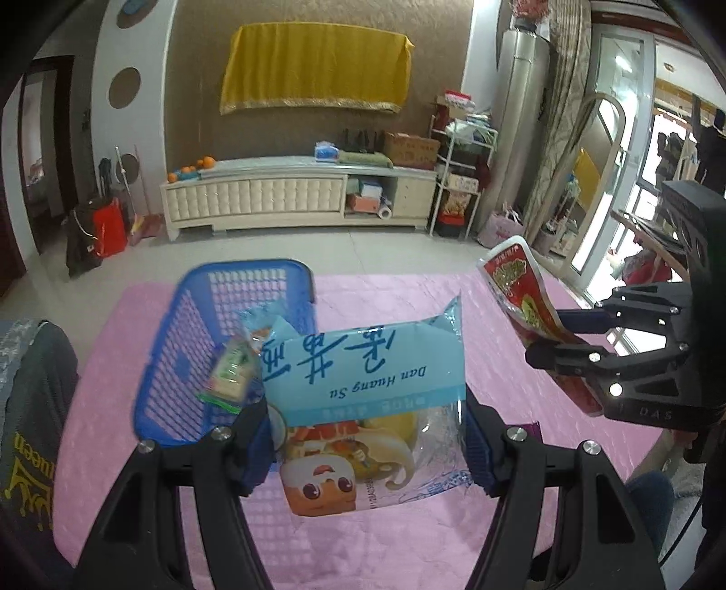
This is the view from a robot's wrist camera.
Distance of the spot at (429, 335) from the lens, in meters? roughly 0.094 meters
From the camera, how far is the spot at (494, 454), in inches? roughly 2.7 inches
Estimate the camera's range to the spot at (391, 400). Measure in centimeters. roughly 9.0 centimeters
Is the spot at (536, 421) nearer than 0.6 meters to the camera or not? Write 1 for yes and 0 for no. 1
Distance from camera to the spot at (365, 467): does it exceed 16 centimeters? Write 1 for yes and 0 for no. 0
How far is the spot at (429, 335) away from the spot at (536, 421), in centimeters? roughly 38.6 centimeters
